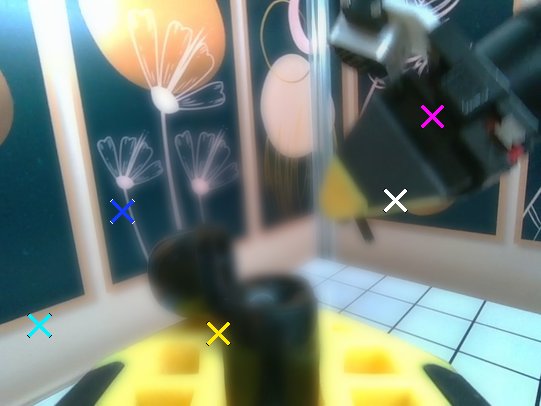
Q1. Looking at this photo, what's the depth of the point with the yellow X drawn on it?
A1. 7.3 centimeters

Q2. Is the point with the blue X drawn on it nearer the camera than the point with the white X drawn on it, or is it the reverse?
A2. the point with the white X drawn on it

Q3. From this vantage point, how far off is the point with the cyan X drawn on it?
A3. 48.0 centimeters

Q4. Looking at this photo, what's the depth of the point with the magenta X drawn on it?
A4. 15.8 centimeters

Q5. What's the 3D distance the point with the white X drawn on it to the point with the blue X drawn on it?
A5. 49.6 centimeters

